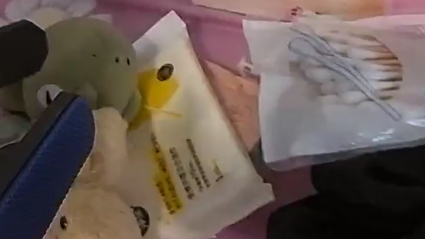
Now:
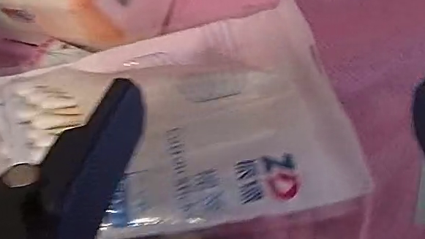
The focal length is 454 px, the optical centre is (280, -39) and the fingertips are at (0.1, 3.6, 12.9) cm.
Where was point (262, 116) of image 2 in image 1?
out of view
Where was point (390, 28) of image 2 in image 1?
out of view
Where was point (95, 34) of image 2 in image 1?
[361, 5]
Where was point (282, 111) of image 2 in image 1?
out of view
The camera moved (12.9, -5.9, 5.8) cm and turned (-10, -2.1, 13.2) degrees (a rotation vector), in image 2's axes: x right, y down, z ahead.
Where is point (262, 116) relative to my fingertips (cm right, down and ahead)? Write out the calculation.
Match in image 1: out of view, so can't triangulate
Depth by eye ≈ 13.5 cm
Right of the camera ≈ -0.6 cm
Down from the camera ≈ 4.8 cm
Offset = (right, down, depth) - fingertips = (-0.6, 4.8, 13.5) - (0.1, 3.6, 12.9) = (-0.7, 1.2, 0.6) cm
Would the fingertips close on that exact spot? maybe
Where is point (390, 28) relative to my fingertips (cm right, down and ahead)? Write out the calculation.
Match in image 1: out of view, so can't triangulate
Depth by eye ≈ 16.0 cm
Right of the camera = (x - centre x) · depth / focal length = (390 - 280) · 16.0 / 454 = 3.9 cm
Down from the camera = (y - centre y) · depth / focal length = (28 - (-39)) · 16.0 / 454 = 2.4 cm
Offset = (right, down, depth) - fingertips = (3.9, 2.4, 16.0) - (0.1, 3.6, 12.9) = (3.8, -1.2, 3.1) cm
Would the fingertips close on that exact spot? no
